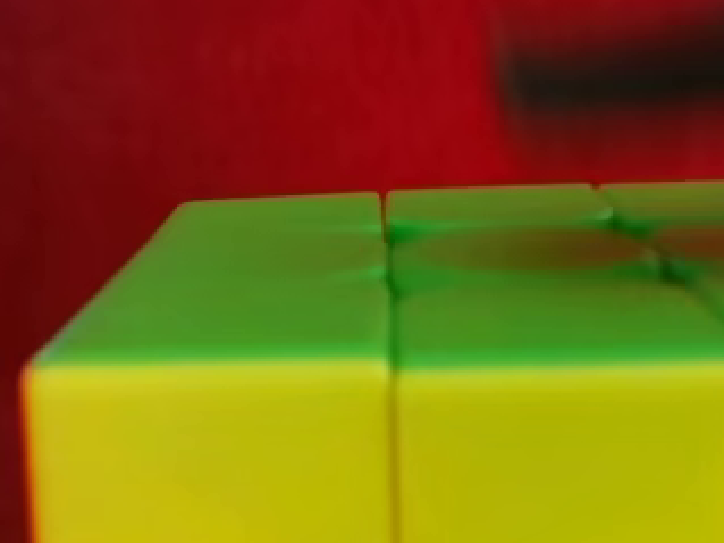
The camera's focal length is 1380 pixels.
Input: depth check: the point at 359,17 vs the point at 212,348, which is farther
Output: Of the two, the point at 359,17 and the point at 212,348, the farther is the point at 359,17.
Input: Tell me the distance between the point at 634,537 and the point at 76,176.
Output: The straight-line distance between the point at 634,537 and the point at 76,176 is 30 centimeters.
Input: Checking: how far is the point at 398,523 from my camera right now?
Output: The point at 398,523 appears at a camera distance of 7 centimeters.
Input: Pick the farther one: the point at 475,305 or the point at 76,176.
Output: Of the point at 475,305 and the point at 76,176, the one with the larger depth is the point at 76,176.
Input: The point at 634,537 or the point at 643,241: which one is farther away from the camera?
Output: Ranking the point at 634,537 and the point at 643,241 by depth, the farther comes out as the point at 643,241.
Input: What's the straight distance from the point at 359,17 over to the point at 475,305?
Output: The distance of the point at 359,17 from the point at 475,305 is about 35 centimeters.
